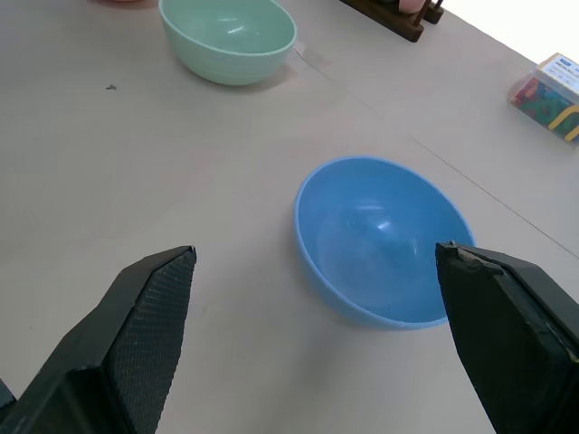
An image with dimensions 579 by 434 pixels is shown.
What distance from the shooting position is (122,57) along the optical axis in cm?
34.5

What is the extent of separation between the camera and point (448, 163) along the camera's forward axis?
391mm

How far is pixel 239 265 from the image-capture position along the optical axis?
0.25 metres

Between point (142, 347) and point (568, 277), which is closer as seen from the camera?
point (142, 347)

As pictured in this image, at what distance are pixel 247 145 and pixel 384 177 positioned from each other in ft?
0.41

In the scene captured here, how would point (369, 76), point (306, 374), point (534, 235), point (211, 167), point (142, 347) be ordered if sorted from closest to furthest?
point (142, 347) < point (306, 374) < point (211, 167) < point (534, 235) < point (369, 76)

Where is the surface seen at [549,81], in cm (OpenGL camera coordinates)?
(35.6, 18.2, -47.3)

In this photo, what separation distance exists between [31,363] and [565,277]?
0.43 metres

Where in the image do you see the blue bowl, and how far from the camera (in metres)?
(384,240), 0.282 metres

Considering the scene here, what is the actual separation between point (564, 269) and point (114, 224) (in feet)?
1.33

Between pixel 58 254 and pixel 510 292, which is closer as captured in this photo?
pixel 510 292

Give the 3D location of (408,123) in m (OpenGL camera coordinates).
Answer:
(0.144, 0.109, -0.414)

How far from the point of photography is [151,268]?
7.9 cm

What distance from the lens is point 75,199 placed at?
0.25 m

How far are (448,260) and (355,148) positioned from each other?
0.28 metres

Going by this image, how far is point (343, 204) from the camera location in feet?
0.93

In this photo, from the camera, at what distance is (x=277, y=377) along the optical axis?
0.702 feet

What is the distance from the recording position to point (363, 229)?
0.28m
